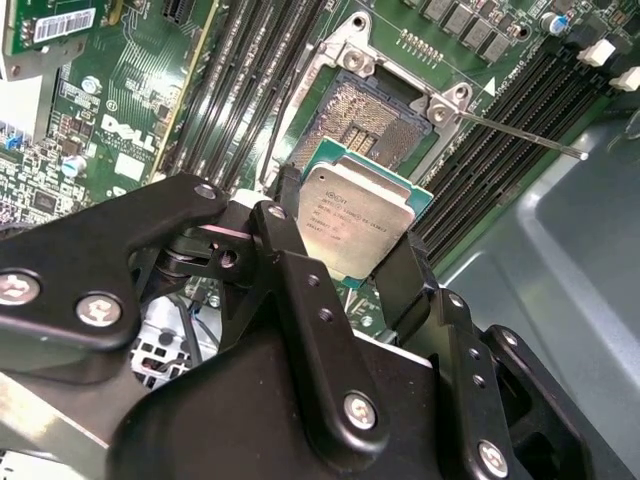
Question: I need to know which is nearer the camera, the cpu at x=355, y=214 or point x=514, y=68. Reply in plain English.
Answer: Of the cpu at x=355, y=214 and point x=514, y=68, the camera is closer to the cpu at x=355, y=214.

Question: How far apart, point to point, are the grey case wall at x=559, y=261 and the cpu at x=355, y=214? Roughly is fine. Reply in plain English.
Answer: The straight-line distance between the grey case wall at x=559, y=261 and the cpu at x=355, y=214 is 4 inches.

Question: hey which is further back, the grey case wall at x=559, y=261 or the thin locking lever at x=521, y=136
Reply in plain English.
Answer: Depth comparison of the grey case wall at x=559, y=261 and the thin locking lever at x=521, y=136: the farther is the grey case wall.

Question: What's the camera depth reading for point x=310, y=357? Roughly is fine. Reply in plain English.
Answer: Point x=310, y=357 appears at a camera distance of 3 inches.

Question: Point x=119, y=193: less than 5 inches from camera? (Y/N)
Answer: N

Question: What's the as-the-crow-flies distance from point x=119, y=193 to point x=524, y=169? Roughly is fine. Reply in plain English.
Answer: The real-world distance between point x=119, y=193 and point x=524, y=169 is approximately 8 inches.

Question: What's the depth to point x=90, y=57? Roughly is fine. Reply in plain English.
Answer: The estimated depth of point x=90, y=57 from the camera is 7 inches.

